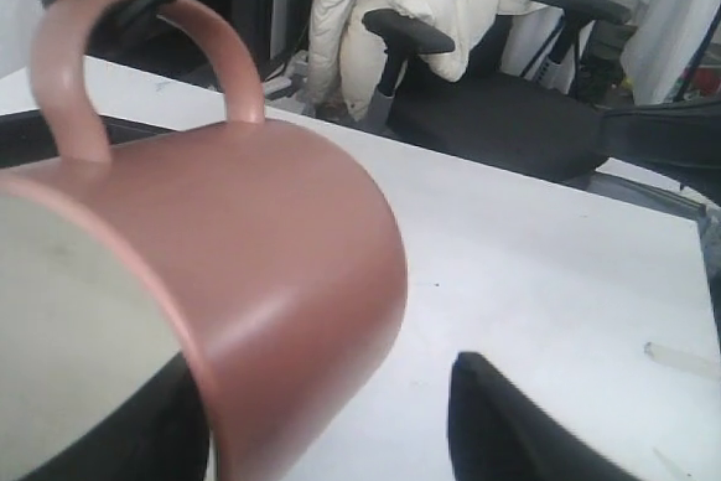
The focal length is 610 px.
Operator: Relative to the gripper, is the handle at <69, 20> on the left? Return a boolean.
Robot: true
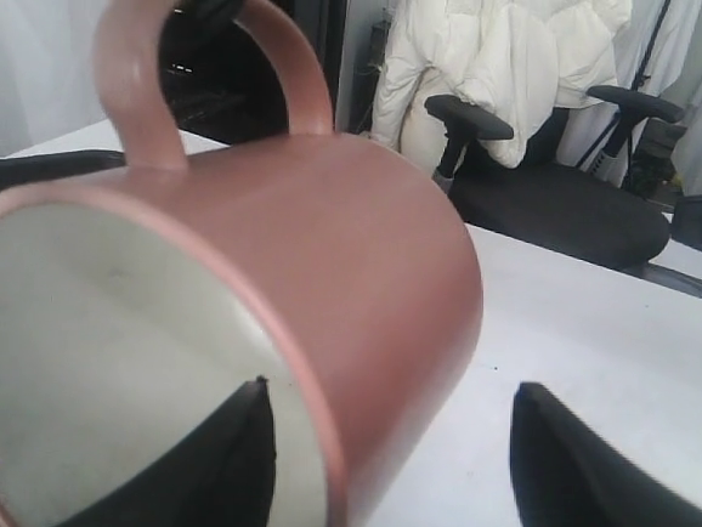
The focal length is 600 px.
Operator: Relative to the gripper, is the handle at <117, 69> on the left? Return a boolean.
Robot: true
